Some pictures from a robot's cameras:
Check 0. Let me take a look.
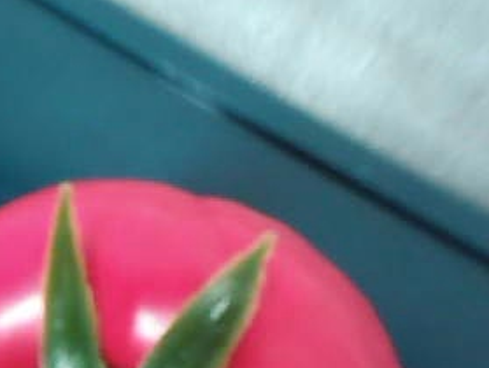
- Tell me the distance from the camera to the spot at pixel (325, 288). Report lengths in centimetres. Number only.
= 10.5
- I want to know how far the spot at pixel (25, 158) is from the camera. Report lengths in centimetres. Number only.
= 19.0
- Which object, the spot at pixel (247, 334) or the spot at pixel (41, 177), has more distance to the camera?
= spot at pixel (41, 177)
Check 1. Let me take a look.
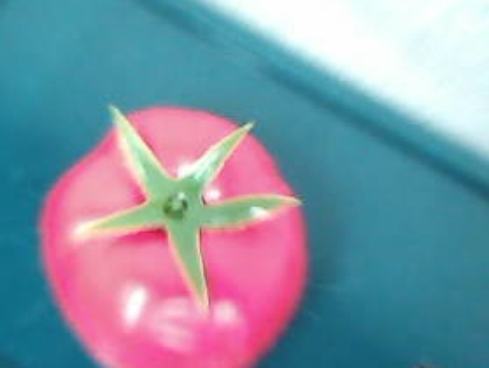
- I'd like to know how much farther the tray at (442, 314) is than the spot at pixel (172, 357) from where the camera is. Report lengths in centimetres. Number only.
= 6.9
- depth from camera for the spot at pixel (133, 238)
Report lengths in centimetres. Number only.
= 21.2
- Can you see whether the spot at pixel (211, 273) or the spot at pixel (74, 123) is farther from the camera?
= spot at pixel (74, 123)
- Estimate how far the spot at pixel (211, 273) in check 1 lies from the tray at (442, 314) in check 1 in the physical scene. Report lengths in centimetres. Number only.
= 10.5
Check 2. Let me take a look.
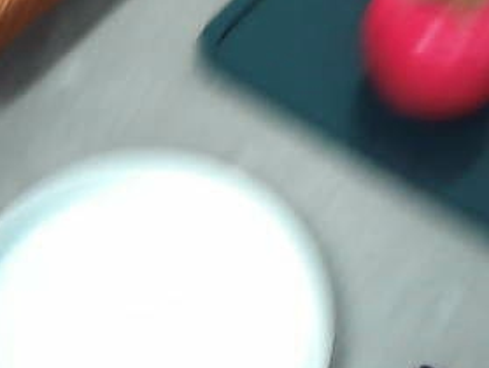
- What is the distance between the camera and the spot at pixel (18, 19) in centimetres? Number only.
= 47.1
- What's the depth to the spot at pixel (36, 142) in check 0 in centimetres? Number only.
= 19.1
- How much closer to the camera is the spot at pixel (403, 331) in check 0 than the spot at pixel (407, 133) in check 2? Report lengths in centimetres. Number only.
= 24.6
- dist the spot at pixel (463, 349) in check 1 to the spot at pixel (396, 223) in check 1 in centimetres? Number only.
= 4.8
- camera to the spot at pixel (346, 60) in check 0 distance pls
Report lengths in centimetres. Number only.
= 21.3
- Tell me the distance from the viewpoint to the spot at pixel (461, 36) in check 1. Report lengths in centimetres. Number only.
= 31.7
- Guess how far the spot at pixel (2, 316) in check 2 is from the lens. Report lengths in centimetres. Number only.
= 39.0
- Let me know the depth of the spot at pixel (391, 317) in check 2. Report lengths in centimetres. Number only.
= 39.0
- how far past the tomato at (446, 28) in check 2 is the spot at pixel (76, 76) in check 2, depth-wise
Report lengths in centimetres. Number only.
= 8.1
